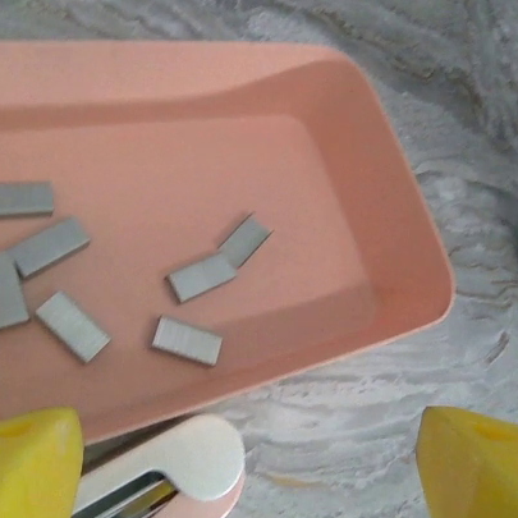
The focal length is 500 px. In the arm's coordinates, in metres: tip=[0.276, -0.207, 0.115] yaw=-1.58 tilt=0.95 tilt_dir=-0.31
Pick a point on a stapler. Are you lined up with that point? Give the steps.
Stapler: pixel (172, 489)
Spot straight below the gripper: (158, 455)
Gap right in the image ≈ 0.005 m
Gap up in the image ≈ -0.010 m
Image right, in the arm's axes = (cos(yaw), sin(yaw)) = (cos(-1.58), sin(-1.58)) = (-0.009, -1.000)
Image up, in the arm's axes = (-sin(yaw), cos(yaw)) = (1.000, -0.009)
Move = gap right · image right + gap up · image up = 0.005 · (-0.009, -1.000) + (-0.010) · (1.000, -0.009) = (-0.010, -0.005) m
Goal = tip + move = (0.276, -0.207) + (-0.010, -0.005) = (0.266, -0.212) m
Distance to move = √((-0.010)² + (-0.005)²) = 0.011 m
Lined up (within 0.02 m)? 0.011 < 0.02, so yes
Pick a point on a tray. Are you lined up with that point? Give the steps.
Tray: pixel (147, 54)
Spot straight below the gripper: (158, 455)
Gap right in the image ≈ -0.019 m
Gap up in the image ≈ 0.140 m
Image right, in the arm's axes = (cos(yaw), sin(yaw)) = (cos(-1.58), sin(-1.58)) = (-0.009, -1.000)
Image up, in the arm's axes = (-sin(yaw), cos(yaw)) = (1.000, -0.009)
Move = gap right · image right + gap up · image up = -0.019 · (-0.009, -1.000) + 0.140 · (1.000, -0.009) = (0.140, 0.018) m
Goal = tip + move = (0.276, -0.207) + (0.140, 0.018) = (0.416, -0.189) m
Distance to move = √(0.140² + 0.018²) = 0.141 m
Lined up (within 0.02 m)? 0.141 ≥ 0.02, so no
